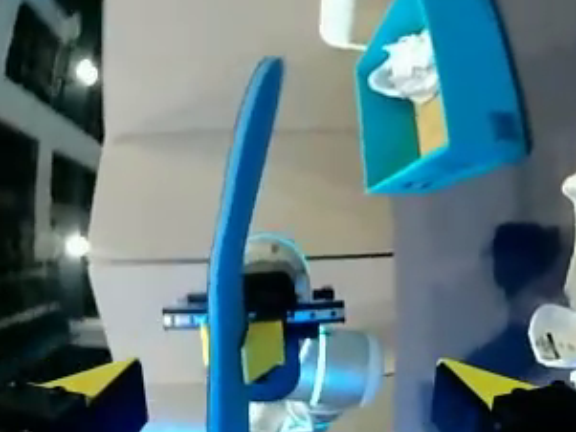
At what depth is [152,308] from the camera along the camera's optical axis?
1815mm

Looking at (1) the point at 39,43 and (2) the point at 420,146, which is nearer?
(2) the point at 420,146

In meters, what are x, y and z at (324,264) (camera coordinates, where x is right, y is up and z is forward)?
(0.165, -0.221, 1.816)

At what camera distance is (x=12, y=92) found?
4.149m

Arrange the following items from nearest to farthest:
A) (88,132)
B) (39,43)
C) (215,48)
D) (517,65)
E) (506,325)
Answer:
1. (517,65)
2. (506,325)
3. (215,48)
4. (39,43)
5. (88,132)

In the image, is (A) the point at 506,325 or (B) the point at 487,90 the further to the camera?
(A) the point at 506,325

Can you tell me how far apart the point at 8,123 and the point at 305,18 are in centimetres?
438.5

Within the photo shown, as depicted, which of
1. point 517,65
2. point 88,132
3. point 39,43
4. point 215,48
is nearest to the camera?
point 517,65

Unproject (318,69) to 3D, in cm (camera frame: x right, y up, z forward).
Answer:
(15.8, 75.8, 199.1)

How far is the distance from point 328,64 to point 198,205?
980 mm

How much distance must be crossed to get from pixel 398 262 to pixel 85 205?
561.3 cm

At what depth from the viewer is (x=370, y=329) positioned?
78.52 inches

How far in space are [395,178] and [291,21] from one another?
5.069 ft

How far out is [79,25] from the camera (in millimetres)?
4674

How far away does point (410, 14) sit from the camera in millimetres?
626

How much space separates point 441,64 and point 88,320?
6.434 meters

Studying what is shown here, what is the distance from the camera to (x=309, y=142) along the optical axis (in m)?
2.031

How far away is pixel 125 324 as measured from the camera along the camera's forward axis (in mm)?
1836

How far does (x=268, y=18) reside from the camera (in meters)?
1.888

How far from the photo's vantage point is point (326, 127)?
6.809ft

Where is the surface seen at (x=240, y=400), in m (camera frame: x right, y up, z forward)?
(-0.026, -0.099, 0.200)

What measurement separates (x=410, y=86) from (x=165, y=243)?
4.480 ft

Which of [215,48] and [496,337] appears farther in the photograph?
[215,48]
